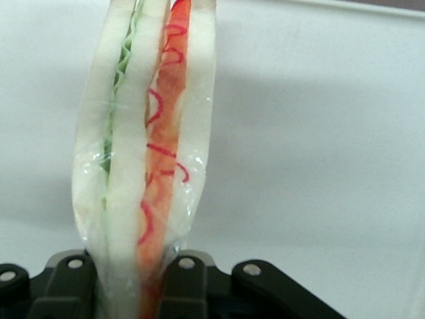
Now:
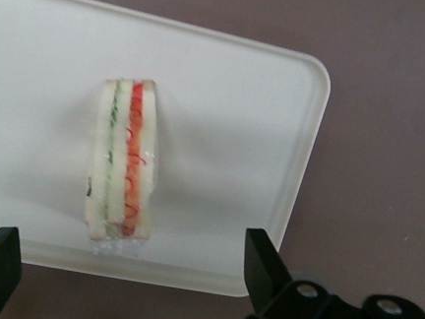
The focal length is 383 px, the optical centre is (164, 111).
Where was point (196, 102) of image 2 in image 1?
[311, 108]
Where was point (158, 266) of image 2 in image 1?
out of view
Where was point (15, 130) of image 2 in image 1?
[60, 173]
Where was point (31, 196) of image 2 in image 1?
hidden
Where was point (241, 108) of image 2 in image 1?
[378, 109]
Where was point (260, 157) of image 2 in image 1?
[406, 174]
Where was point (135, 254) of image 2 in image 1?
hidden
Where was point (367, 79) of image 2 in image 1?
out of view
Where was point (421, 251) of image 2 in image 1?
out of view
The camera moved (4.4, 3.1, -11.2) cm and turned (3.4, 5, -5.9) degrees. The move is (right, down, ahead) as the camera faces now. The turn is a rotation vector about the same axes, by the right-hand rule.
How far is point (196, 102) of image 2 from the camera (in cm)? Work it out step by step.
In image 1: (311, 108)
Lens distortion: small
Corrected for the turn = (311, 108) rotated by (-3.4, -5, 5.9) degrees = (273, 144)
Parallax in x = 273 - 196 = 77 px
Pixels from centre = 273 - 164 = 109 px
Depth = (focal length × move right - pixels from centre × move ahead) / parallax = (383 × 4.4 - 109 × (-11.2)) / 77 = (1685.2 - (-1220.8)) / 77 = 2906 / 77 = 37.7 cm
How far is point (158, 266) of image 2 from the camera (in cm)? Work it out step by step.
In image 1: out of view, so can't triangulate
Depth by eye ≈ 40.6 cm
